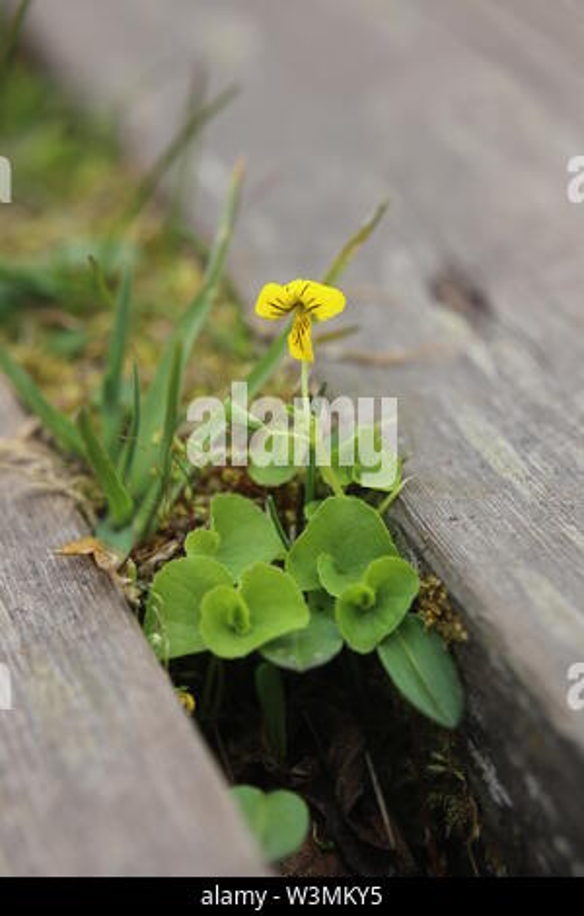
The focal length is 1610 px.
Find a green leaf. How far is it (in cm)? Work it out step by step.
Pixel: (185, 343)
Opposite edges: (131, 488), (240, 168)
Size in the image = sqrt((240 - 131)**2 + (488 - 168)**2) = 338 px
Real size ~ 7.7 cm
Distance = focal length * real size / size in the image = 1610 * 7.7 / 338 = 36.7 cm
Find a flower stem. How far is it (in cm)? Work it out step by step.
Pixel: (308, 431)
Opposite edges: (304, 361), (310, 501)
Size in the image = sqrt((310 - 304)**2 + (501 - 361)**2) = 140 px
Real size ~ 2.8 cm
Distance = focal length * real size / size in the image = 1610 * 2.8 / 140 = 32.2 cm
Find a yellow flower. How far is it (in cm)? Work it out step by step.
Pixel: (302, 310)
Opposite edges: (257, 299), (337, 314)
Size in the image = sqrt((337 - 257)**2 + (314 - 299)**2) = 81 px
Real size ~ 1.6 cm
Distance = focal length * real size / size in the image = 1610 * 1.6 / 81 = 31.8 cm
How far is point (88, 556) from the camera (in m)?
0.32
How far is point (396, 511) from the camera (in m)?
0.32
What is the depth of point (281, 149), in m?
0.48
